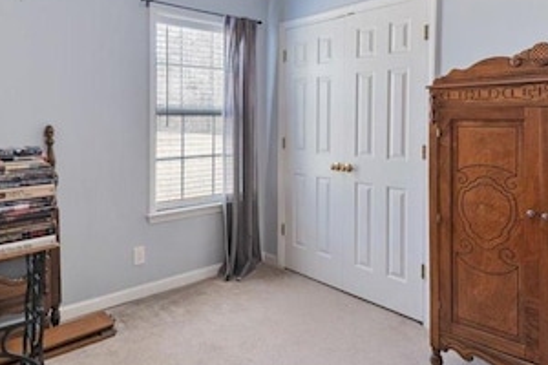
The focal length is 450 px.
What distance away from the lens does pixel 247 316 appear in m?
3.09

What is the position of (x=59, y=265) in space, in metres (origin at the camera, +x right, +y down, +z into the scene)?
(-1.34, 0.50, 2.75)

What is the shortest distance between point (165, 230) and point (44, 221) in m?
1.28

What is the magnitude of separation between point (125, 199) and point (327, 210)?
1.54 metres

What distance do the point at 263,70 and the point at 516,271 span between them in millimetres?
2522

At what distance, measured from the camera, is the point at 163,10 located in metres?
3.12

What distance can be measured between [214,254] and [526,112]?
2.53 metres

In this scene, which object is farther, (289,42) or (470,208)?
(289,42)

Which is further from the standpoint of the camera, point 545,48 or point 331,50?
point 331,50

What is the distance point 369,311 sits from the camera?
3.25 metres

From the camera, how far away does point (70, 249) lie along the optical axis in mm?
2856

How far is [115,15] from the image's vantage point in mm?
2872

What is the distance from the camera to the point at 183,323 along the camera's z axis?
2.94 meters

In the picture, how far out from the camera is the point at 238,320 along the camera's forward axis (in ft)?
9.94

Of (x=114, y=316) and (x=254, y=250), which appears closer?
(x=114, y=316)

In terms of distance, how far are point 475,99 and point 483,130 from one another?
0.15 m

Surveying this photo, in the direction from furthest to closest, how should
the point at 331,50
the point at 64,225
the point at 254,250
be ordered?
the point at 254,250 > the point at 331,50 > the point at 64,225

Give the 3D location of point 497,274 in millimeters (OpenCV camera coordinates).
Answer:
(1005, 399, 2204)

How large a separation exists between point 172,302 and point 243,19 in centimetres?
227

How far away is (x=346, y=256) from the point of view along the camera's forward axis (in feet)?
11.5

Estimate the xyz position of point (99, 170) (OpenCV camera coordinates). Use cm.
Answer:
(-119, -9, 295)

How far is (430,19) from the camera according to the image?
2802 mm

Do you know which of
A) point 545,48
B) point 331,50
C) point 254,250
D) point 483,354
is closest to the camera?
point 545,48
